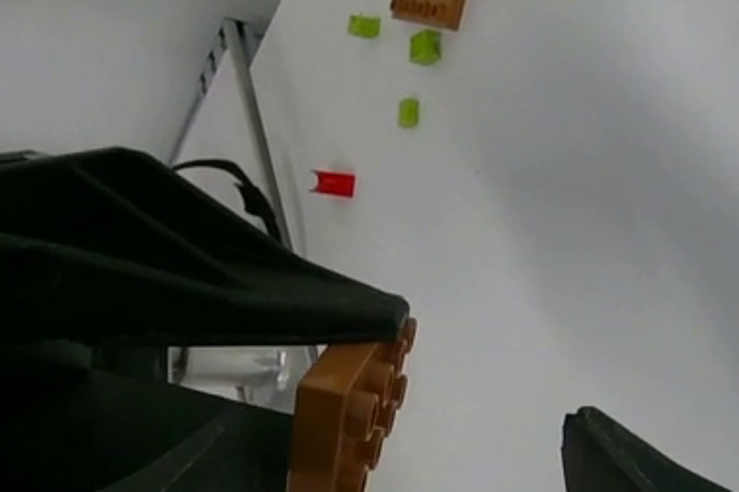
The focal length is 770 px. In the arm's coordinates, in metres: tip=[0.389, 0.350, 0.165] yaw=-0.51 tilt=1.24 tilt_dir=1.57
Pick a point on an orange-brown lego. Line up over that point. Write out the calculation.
Orange-brown lego: at (353, 393)
Where the gripper would land: (411, 421)
Gap right in the picture ≈ -0.005 m
Gap up in the picture ≈ 0.005 m
Picture right, in the arm's axes = (cos(yaw), sin(yaw)) = (cos(-0.51), sin(-0.51)) = (0.873, -0.488)
Picture up, in the arm's axes = (-sin(yaw), cos(yaw)) = (0.488, 0.873)
Move = gap right * picture right + gap up * picture up = -0.005 * (0.873, -0.488) + 0.005 * (0.488, 0.873) = (-0.002, 0.007) m
New position = tip + move = (0.389, 0.350) + (-0.002, 0.007) = (0.387, 0.357) m
Distance to move = sqrt((-0.002)^2 + 0.007^2) = 0.007 m
Already lined up (within 0.02 m)? 0.007 < 0.02, so yes
